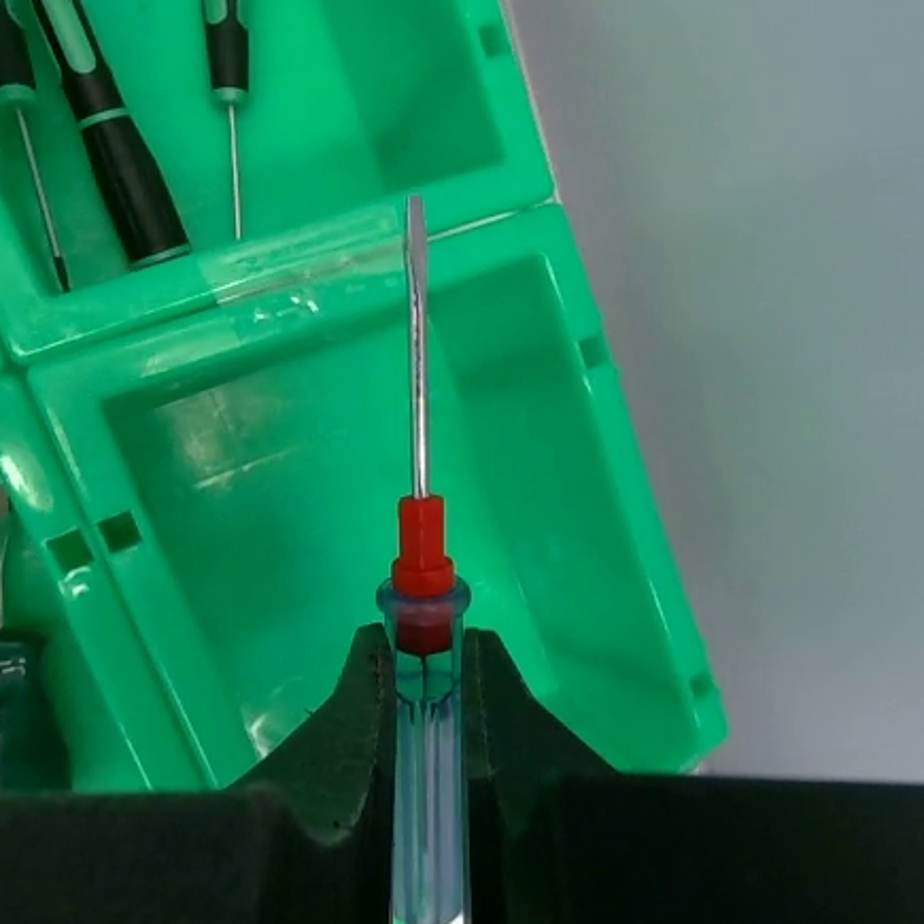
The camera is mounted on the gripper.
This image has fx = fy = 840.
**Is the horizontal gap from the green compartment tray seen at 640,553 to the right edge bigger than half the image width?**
No

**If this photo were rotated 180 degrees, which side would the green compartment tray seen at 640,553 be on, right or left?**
Left

